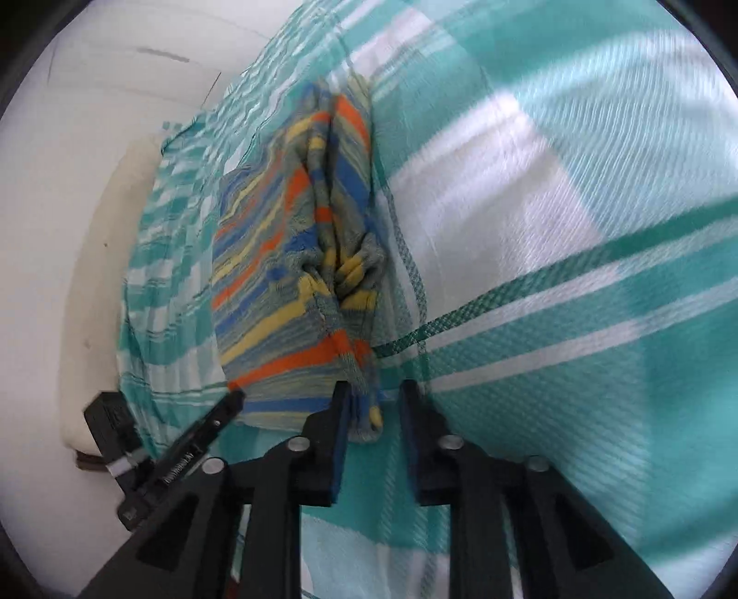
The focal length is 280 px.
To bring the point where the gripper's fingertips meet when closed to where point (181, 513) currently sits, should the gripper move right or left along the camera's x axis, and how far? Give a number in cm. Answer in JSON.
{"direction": "left", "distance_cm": 5.2}

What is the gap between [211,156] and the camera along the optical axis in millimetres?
441

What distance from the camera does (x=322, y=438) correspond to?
83 millimetres

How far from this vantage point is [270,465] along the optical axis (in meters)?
0.067

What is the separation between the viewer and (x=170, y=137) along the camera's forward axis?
970 mm

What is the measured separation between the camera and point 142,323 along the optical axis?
24.92 inches

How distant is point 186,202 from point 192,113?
172.4 centimetres

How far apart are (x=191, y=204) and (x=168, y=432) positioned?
0.574 metres

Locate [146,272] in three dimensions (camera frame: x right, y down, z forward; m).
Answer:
(-0.730, -0.143, 0.692)

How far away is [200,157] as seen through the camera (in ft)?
2.489

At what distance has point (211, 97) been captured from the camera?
1.403m

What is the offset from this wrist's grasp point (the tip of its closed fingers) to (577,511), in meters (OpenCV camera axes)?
(0.049, 0.011, -0.086)

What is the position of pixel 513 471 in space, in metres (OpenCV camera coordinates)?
(0.041, 0.045, 0.067)

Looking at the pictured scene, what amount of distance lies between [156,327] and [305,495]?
2.599 feet

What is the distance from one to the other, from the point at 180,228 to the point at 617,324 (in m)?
0.831

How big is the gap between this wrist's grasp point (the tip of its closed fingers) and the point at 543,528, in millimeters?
96

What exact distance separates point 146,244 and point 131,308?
0.242 m

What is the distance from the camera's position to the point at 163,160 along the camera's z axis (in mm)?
946

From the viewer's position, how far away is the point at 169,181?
81.8 cm

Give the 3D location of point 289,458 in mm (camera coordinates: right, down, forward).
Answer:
(-23, 40, 70)
